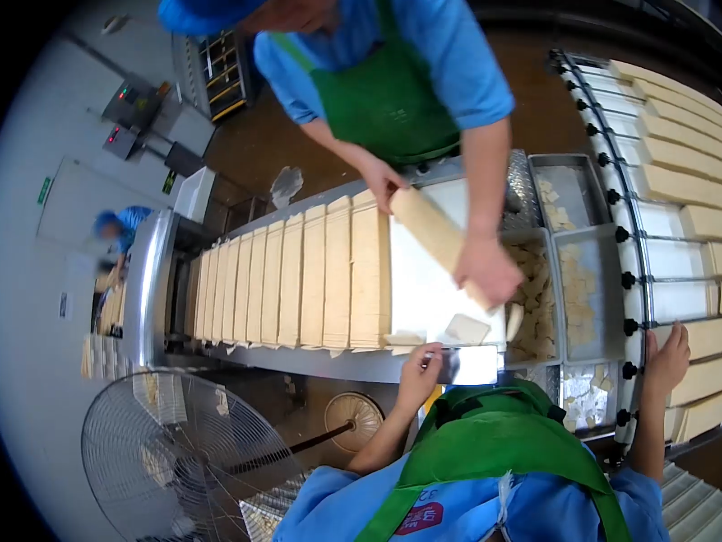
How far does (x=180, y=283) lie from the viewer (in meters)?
1.245

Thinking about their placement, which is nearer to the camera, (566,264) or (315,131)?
(315,131)

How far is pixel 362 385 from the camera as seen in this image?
5.327ft

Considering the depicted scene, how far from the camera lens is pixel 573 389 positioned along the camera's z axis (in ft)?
3.376

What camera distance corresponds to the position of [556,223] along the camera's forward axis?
4.015 ft

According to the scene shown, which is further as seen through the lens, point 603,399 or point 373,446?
point 603,399

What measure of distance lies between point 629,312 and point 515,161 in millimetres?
1291

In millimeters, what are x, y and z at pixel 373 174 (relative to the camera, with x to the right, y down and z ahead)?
(24, -221, 608)

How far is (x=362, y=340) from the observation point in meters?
0.606

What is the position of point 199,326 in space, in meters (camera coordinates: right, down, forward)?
(-0.723, 0.232, 1.061)

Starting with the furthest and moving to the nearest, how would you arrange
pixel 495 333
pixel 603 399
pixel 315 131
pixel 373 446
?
pixel 603 399 > pixel 315 131 > pixel 495 333 > pixel 373 446

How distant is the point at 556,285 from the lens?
105.9 cm

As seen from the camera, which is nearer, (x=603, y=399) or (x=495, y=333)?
(x=495, y=333)

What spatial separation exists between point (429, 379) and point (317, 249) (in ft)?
1.515

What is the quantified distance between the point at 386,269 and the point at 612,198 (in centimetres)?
55.6

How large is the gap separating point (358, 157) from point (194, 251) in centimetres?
119.0

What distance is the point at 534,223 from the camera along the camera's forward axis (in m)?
1.251

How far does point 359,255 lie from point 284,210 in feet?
1.462

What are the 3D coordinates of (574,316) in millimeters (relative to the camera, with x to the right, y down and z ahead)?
(1078, 226, 1088)

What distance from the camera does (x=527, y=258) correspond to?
112.9 cm

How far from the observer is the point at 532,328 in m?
1.095

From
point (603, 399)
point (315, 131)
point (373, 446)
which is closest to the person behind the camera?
point (373, 446)

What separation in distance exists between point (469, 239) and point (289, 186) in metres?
2.229
